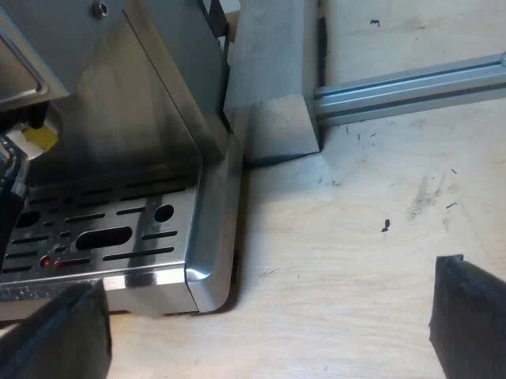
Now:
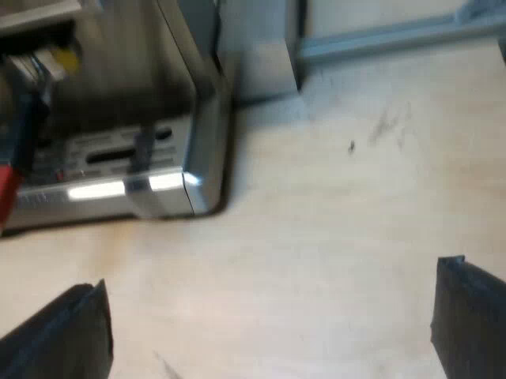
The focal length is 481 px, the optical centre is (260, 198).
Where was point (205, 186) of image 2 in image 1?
[210, 281]
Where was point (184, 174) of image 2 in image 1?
[186, 269]
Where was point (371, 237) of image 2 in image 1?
[416, 352]
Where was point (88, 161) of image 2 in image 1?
[81, 246]
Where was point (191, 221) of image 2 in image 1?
[197, 318]
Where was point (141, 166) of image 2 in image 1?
[137, 257]
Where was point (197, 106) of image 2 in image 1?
[203, 177]
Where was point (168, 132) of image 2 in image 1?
[170, 212]
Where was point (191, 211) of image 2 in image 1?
[196, 310]
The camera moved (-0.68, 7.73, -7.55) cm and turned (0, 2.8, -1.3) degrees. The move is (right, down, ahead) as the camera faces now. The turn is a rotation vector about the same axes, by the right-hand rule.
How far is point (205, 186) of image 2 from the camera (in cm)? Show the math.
Same point in image 1: (210, 281)
Lens distortion: small
With the camera's turn undone = (210, 281) rotated by (0, -2.8, 1.3) degrees = (184, 280)
Parallax in y = 280 - 186 = 94 px
Pixels from centre = 280 - 198 = 82 px
Depth = (focal length * move down - pixels from centre * move ahead) / parallax = (481 * 7.73 - 82 * (-7.55)) / 94 = (3718.13 - (-619.1)) / 94 = 4337.23 / 94 = 46.1 cm
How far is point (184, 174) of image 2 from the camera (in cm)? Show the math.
Same point in image 1: (186, 269)
Lens distortion: small
With the camera's turn undone = (186, 269) rotated by (0, -2.8, 1.3) degrees = (160, 268)
Parallax in y = 268 - 174 = 94 px
Pixels from centre = 268 - 198 = 70 px
Depth = (focal length * move down - pixels from centre * move ahead) / parallax = (481 * 7.73 - 70 * (-7.55)) / 94 = (3718.13 - (-528.5)) / 94 = 4246.63 / 94 = 45.2 cm
